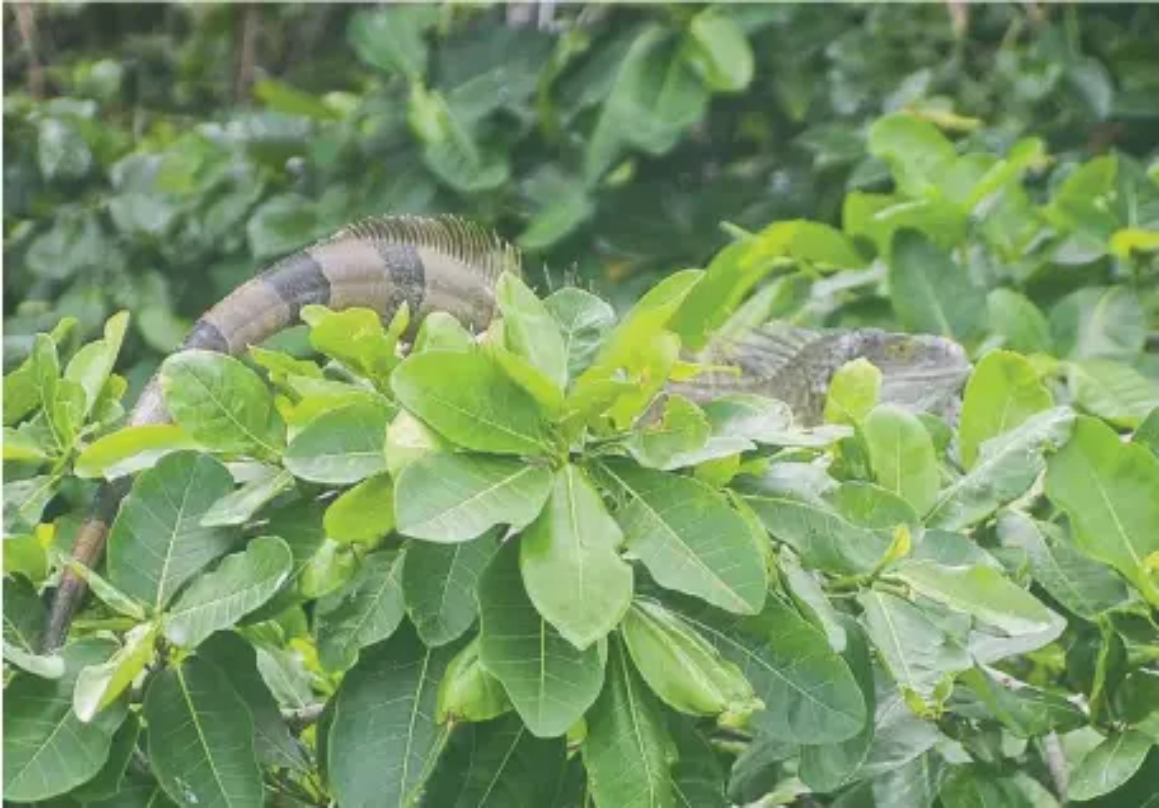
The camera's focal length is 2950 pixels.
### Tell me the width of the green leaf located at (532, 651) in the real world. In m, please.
0.08 m

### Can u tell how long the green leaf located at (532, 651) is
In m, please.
0.13 m

